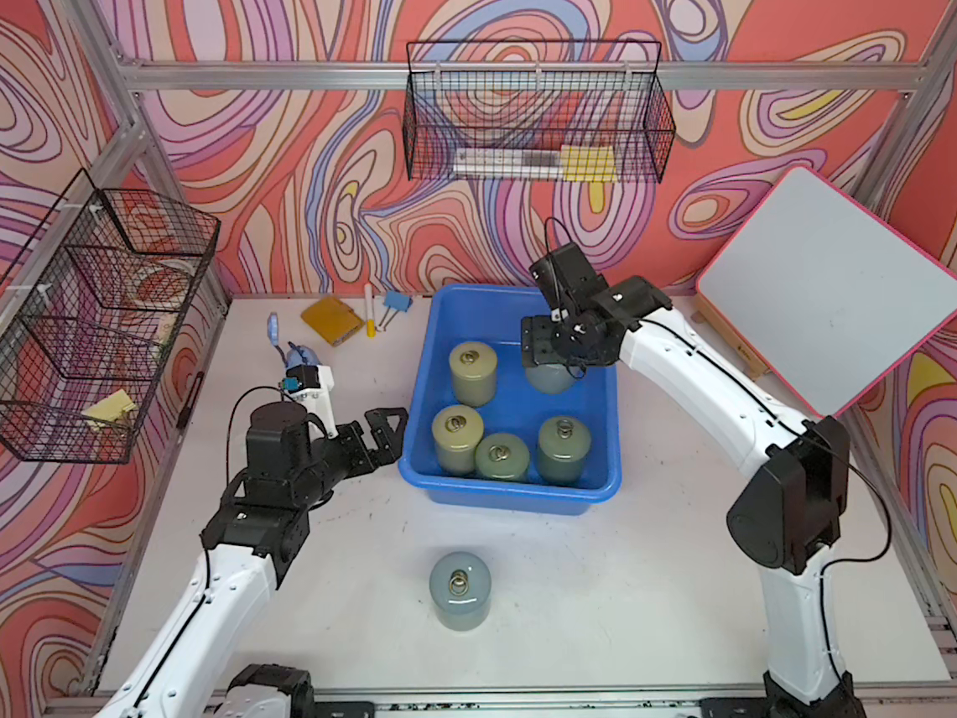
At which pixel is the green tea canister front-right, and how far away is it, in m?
(564, 440), 0.914 m
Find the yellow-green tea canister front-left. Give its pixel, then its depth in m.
(456, 429), 0.918 m
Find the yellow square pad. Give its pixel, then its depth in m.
(331, 318), 1.180 m
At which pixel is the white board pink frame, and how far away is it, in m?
(836, 307), 0.975 m
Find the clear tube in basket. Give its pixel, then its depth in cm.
(530, 162), 82.8 cm
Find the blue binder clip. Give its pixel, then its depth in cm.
(394, 302), 120.9 cm
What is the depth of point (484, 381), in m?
1.020
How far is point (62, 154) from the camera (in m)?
0.809
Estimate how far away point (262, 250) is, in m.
1.175
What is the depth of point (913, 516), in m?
0.974
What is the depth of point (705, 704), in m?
0.765
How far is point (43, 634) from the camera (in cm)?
77.4
